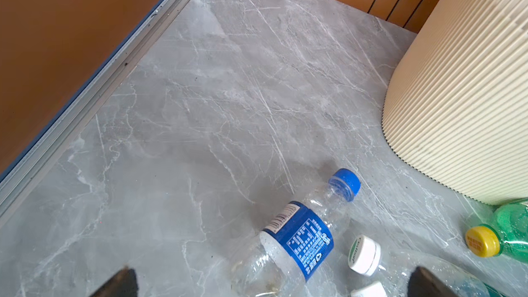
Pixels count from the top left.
Drag the blue cap at <346, 183> horizontally toward the nearest side edge of the frame. Which of its sides is at the front, left or right? right
Trimming one side off the image so that the blue cap at <346, 183> is cut out, which side goes, the right or left? right
Turn this photo 90° to the right: does the yellow cap at <480, 237> end up below or above the blue-capped bottle at <279, 260>? below
If a divider is placed between the blue-capped bottle at <279, 260> and the yellow cap at <480, 237>, on which side of it in the image does the blue-capped bottle at <279, 260> end up, left or right? left
